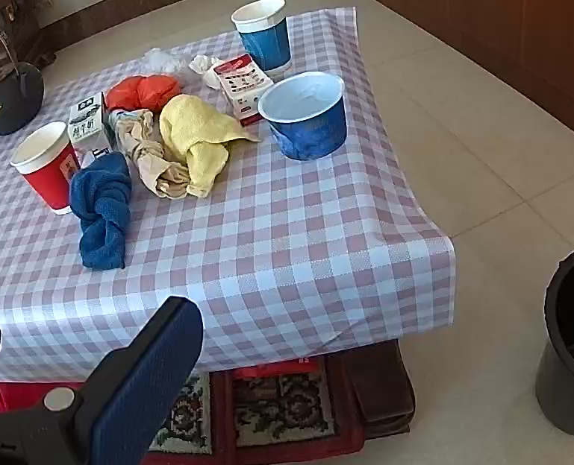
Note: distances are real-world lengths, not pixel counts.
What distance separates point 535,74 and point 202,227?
1053mm

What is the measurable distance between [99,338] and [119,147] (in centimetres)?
23.4

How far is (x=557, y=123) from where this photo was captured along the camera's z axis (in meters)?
1.03

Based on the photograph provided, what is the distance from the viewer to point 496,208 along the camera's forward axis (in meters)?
0.90

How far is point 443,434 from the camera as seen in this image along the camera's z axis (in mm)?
635

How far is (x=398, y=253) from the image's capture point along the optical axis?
333 mm

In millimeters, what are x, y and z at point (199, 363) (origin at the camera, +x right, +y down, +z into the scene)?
(-87, 124, 422)

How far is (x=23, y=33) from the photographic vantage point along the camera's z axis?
2.10m

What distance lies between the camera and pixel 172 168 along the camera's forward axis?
1.392 feet

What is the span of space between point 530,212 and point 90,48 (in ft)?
8.29

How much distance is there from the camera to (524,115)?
1.08 metres

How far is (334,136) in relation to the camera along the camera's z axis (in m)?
0.41

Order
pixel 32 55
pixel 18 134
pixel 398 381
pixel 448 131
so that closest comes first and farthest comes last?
1. pixel 398 381
2. pixel 18 134
3. pixel 448 131
4. pixel 32 55

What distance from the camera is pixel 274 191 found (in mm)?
407

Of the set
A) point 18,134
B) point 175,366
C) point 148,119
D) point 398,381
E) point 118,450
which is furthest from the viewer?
point 18,134

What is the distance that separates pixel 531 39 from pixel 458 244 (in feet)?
1.99

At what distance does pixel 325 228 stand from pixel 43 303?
276mm

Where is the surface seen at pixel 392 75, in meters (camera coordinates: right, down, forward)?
(0.329, -0.499, 1.371)

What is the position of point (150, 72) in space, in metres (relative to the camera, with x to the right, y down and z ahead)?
(-0.196, -0.209, 0.585)

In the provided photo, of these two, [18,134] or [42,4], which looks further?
[42,4]

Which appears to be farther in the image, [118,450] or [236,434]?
[236,434]

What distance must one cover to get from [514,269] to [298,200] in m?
0.59

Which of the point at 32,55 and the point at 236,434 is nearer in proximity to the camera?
the point at 236,434
